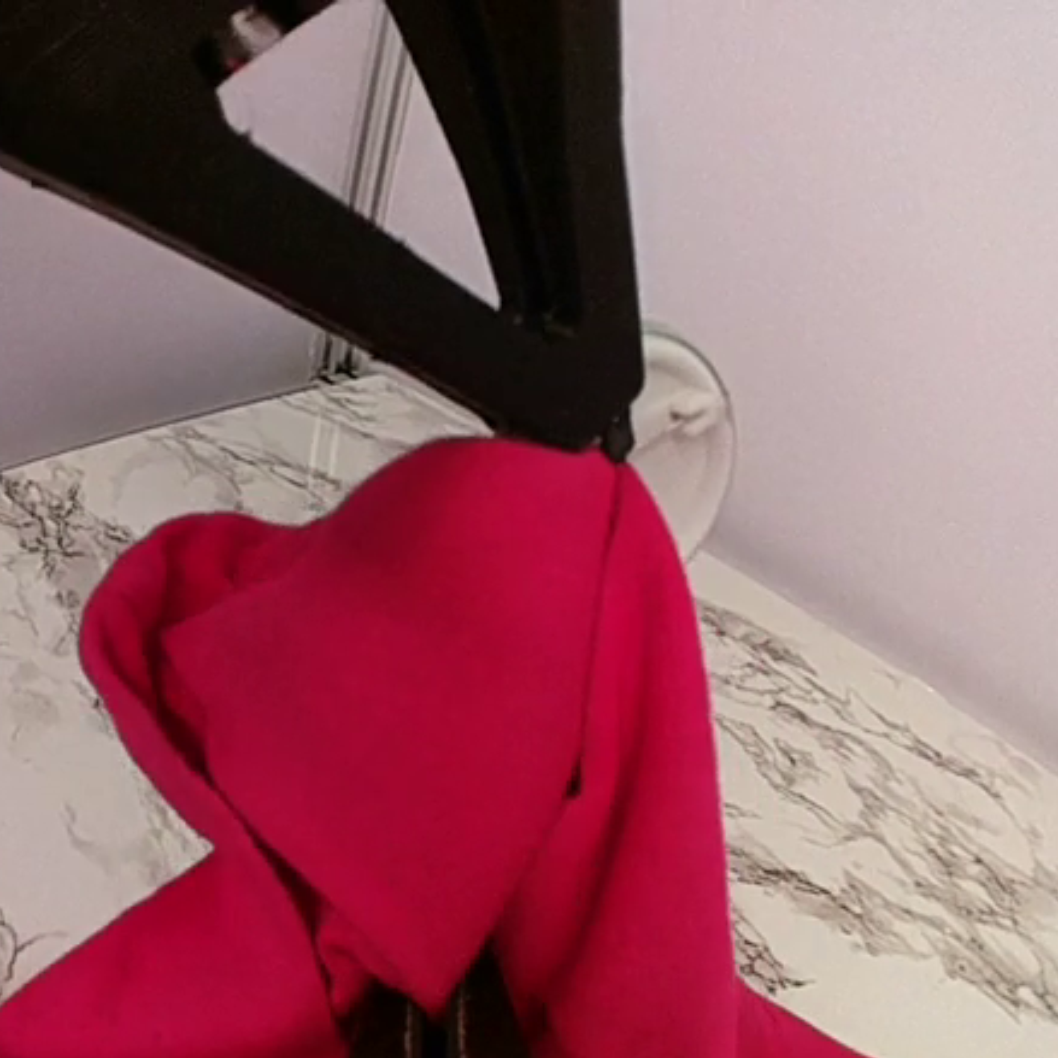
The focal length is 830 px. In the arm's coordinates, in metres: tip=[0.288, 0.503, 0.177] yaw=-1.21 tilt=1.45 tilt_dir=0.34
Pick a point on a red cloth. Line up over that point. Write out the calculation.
Red cloth: pixel (422, 709)
Where the gripper would land: (416, 992)
Offset right in the image ≈ -0.004 m
Offset up in the image ≈ 0.017 m
Image right, in the arm's axes = (cos(yaw), sin(yaw)) = (cos(-1.21), sin(-1.21)) = (0.353, -0.936)
Image up, in the arm's axes = (-sin(yaw), cos(yaw)) = (0.936, 0.353)
Move = offset right · image right + offset up · image up = -0.004 · (0.353, -0.936) + 0.017 · (0.936, 0.353) = (0.015, 0.010) m
Goal = tip + move = (0.288, 0.503) + (0.015, 0.010) = (0.303, 0.513) m
Distance to move = √(0.015² + 0.010²) = 0.018 m
Lined up already (within 0.02 m)? 0.018 < 0.02, so yes
